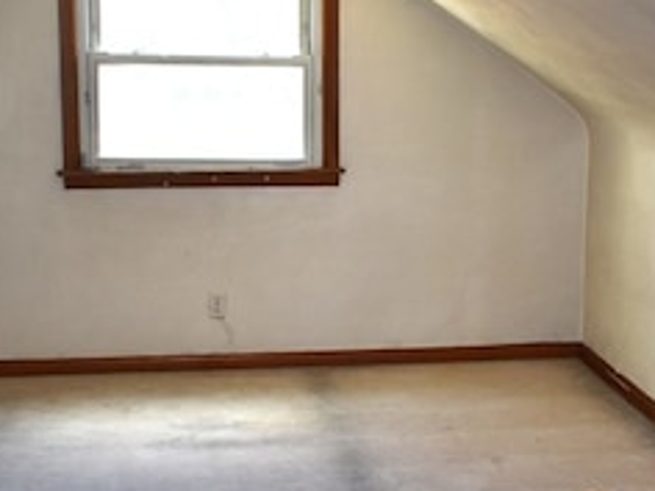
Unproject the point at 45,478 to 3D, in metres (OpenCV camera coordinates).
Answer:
(-0.90, 0.75, 4.74)

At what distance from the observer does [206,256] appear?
20.0 ft

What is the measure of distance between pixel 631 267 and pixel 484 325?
873mm

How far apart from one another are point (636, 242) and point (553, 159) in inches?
30.5

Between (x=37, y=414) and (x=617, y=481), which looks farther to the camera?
(x=37, y=414)

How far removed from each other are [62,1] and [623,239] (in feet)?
7.87

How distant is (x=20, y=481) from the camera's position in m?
4.71

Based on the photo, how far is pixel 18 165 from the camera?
235 inches

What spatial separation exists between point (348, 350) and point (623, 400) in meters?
1.26

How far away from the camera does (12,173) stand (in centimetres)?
597

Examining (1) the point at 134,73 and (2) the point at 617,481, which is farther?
(1) the point at 134,73

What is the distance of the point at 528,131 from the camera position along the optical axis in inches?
241

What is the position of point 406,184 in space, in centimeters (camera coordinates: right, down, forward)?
(34, -26, 614)

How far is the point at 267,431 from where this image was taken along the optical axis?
5231mm

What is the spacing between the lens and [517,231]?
20.3 feet

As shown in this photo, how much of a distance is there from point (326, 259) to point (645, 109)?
72.0 inches

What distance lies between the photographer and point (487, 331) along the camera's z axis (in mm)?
6248

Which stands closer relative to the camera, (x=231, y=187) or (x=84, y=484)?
(x=84, y=484)

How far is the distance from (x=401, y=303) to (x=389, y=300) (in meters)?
0.05

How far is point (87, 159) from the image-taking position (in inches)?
236

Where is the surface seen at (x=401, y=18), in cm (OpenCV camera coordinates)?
(31, -94, 604)
